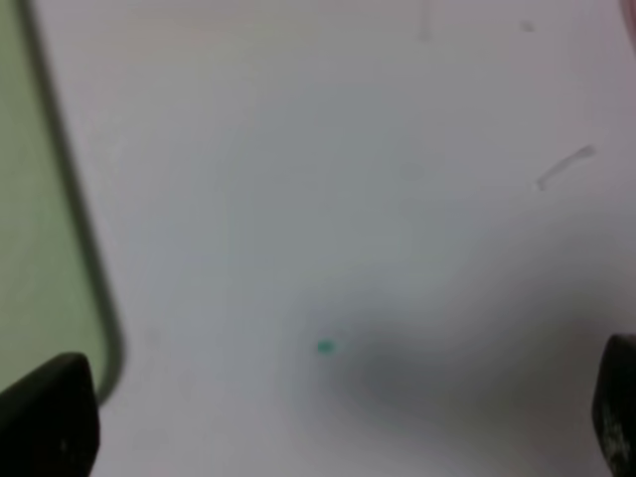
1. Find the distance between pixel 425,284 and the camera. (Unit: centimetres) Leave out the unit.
32.3
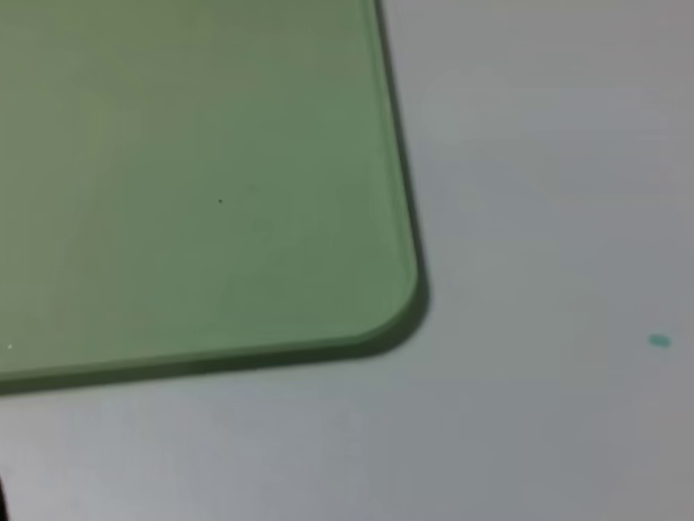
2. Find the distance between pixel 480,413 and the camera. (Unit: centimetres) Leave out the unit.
38.2
